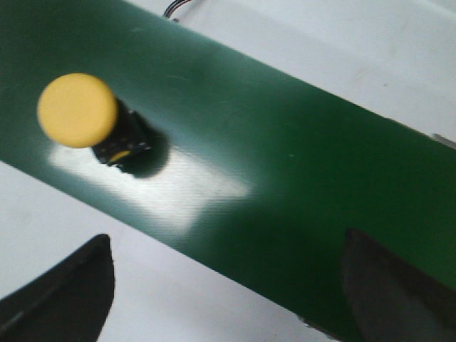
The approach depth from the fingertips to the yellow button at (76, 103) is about 2.0 inches.
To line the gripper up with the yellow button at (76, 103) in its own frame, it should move 2.6 inches to the left and 1.6 inches up.
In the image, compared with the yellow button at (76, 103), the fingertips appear lower.
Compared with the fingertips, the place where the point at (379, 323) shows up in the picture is lower.
